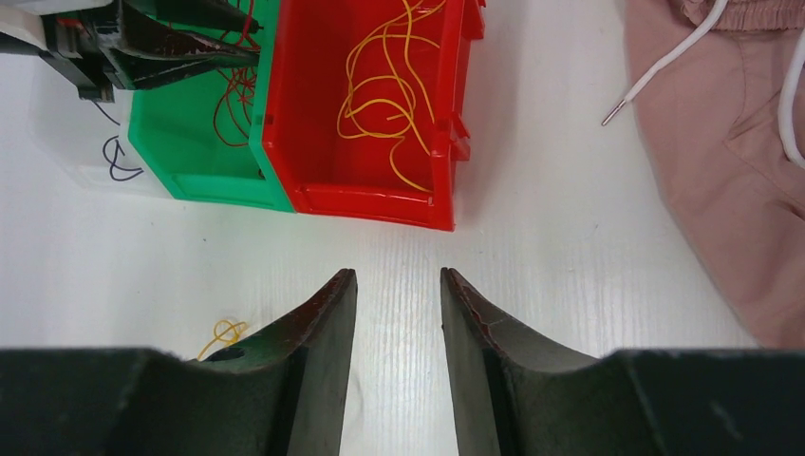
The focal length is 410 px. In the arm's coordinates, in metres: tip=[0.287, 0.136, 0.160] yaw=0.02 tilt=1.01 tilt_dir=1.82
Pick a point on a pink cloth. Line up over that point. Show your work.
Pink cloth: pixel (730, 180)
Spot straight below the gripper: (470, 268)
Offset right in the picture: about 0.150 m
Offset up in the picture: about 0.050 m
Picture right, in the arm's axes = (cos(yaw), sin(yaw)) = (cos(0.02), sin(0.02)) = (1.000, 0.020)
Picture up, in the arm's axes = (-sin(yaw), cos(yaw)) = (-0.020, 1.000)
Move = offset right * picture right + offset up * picture up = 0.150 * (1.000, 0.020) + 0.050 * (-0.020, 1.000) = (0.149, 0.053) m
New position = tip + move = (0.287, 0.136) + (0.149, 0.053) = (0.436, 0.189) m
Length of the move = sqrt(0.149^2 + 0.053^2) = 0.158 m
Already lined up (within 0.02 m)? 0.158 >= 0.02, so no
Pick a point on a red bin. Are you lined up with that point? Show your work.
Red bin: pixel (327, 192)
Spot straight below the gripper: (470, 268)
Offset right in the picture: about -0.088 m
Offset up in the picture: about 0.053 m
Picture right, in the arm's axes = (cos(yaw), sin(yaw)) = (cos(0.02), sin(0.02)) = (1.000, 0.020)
Picture up, in the arm's axes = (-sin(yaw), cos(yaw)) = (-0.020, 1.000)
Move = offset right * picture right + offset up * picture up = -0.088 * (1.000, 0.020) + 0.053 * (-0.020, 1.000) = (-0.089, 0.051) m
New position = tip + move = (0.287, 0.136) + (-0.089, 0.051) = (0.198, 0.187) m
Length of the move = sqrt((-0.089)^2 + 0.051^2) = 0.103 m
Lined up (within 0.02 m)? 0.103 >= 0.02, so no
